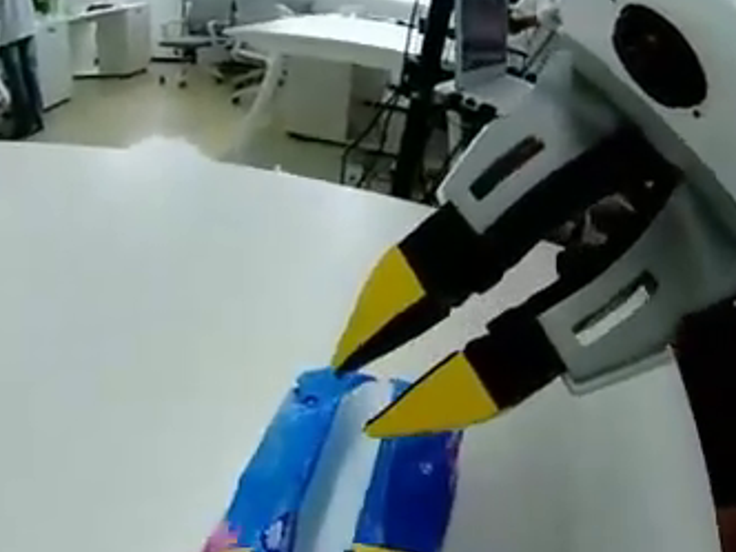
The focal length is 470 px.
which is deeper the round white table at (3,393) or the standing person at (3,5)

standing person

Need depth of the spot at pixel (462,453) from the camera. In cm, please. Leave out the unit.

25.5

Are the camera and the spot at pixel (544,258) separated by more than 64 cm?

no

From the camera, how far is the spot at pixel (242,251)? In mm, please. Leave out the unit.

378

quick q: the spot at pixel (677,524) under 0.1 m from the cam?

no

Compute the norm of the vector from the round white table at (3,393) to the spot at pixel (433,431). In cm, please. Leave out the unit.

26.2

